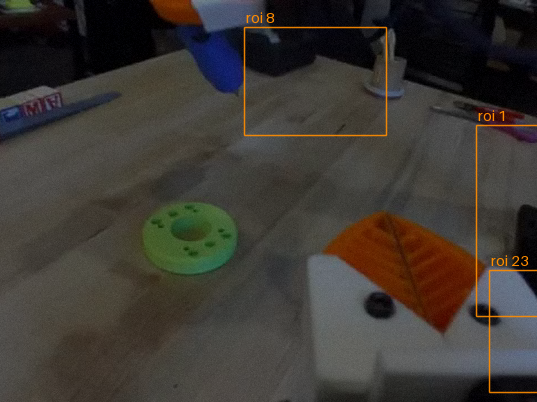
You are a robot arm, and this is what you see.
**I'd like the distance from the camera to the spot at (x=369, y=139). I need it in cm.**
63.9 centimetres

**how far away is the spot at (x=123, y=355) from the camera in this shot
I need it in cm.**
30.3 centimetres

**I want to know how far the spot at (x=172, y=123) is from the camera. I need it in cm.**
60.8 centimetres

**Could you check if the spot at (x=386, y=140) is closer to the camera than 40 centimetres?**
no

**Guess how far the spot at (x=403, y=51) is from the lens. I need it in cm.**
171.0 centimetres

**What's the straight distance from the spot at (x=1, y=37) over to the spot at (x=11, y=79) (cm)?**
93.5 centimetres

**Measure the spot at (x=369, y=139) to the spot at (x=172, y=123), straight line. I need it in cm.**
30.3 centimetres

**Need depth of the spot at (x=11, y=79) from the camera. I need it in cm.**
278.8 centimetres

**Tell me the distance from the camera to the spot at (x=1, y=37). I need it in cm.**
341.5 centimetres

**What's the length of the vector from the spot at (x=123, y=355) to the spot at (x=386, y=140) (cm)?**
49.6 centimetres

